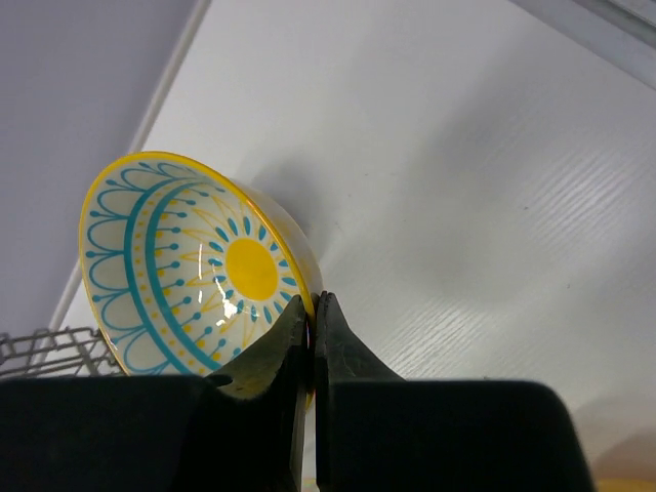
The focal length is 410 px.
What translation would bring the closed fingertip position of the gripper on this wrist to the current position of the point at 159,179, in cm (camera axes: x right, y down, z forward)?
(-6.4, -4.7, 1.4)

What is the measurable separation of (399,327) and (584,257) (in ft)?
0.443

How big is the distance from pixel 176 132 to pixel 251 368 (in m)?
0.451

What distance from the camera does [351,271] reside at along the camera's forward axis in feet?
1.105

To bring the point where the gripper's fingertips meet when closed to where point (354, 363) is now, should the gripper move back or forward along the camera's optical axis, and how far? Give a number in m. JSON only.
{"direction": "back", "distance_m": 0.066}

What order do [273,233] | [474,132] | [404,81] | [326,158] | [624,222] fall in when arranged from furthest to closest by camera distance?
[326,158]
[404,81]
[474,132]
[624,222]
[273,233]

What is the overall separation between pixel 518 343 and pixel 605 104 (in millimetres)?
155

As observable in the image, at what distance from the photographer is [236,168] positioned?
412 millimetres

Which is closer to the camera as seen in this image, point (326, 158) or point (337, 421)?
point (337, 421)

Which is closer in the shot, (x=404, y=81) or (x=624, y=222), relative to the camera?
(x=624, y=222)

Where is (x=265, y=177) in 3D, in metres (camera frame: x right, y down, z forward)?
(-0.062, -0.068, 0.389)

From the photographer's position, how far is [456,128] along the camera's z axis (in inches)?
11.13

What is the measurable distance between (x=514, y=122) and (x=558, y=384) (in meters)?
0.169

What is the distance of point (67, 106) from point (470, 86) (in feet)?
1.430

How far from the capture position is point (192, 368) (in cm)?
19.4

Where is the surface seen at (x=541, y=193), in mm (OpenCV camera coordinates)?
(133, -35, 254)

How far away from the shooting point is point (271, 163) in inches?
15.15

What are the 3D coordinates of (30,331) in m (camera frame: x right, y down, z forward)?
(-0.527, 0.145, 0.703)

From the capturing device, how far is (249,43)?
0.395 meters

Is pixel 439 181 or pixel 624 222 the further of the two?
pixel 439 181

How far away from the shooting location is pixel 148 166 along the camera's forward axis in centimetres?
15.0

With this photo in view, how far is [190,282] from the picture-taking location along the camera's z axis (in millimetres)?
199

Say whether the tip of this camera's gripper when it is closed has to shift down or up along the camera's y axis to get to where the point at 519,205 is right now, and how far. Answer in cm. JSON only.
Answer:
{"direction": "up", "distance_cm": 4.7}

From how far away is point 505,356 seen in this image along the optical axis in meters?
0.269

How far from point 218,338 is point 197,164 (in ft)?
0.315

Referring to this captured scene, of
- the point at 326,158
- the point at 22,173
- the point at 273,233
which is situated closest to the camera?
the point at 273,233

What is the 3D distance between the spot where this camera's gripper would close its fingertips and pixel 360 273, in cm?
18.5
